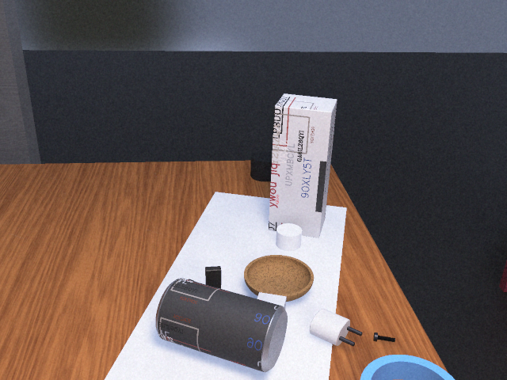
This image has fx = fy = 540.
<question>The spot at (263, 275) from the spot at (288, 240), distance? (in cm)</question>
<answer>7.6</answer>
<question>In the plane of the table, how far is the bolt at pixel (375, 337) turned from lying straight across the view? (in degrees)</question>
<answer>13</answer>
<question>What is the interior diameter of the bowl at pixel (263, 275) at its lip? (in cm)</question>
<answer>7.7</answer>
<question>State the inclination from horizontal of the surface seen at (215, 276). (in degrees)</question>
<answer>90</answer>
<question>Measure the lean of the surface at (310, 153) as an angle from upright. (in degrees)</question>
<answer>0</answer>
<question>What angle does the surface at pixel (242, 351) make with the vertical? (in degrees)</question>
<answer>7</answer>
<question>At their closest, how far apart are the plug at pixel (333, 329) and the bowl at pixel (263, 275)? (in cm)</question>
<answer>3.3</answer>
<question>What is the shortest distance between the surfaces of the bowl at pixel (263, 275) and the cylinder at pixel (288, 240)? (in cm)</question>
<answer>4.5</answer>
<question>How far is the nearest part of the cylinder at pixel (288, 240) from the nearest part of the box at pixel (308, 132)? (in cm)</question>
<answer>1.0</answer>
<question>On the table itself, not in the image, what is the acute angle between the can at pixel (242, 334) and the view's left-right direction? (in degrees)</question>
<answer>22</answer>
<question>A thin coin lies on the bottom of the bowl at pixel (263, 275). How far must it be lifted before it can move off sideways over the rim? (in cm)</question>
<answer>1.9</answer>
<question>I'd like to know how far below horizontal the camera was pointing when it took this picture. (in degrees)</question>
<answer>27</answer>
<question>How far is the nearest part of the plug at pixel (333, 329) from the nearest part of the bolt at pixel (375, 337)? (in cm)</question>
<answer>1.5</answer>
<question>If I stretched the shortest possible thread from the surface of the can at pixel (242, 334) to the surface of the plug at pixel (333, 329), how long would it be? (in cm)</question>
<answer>3.1</answer>
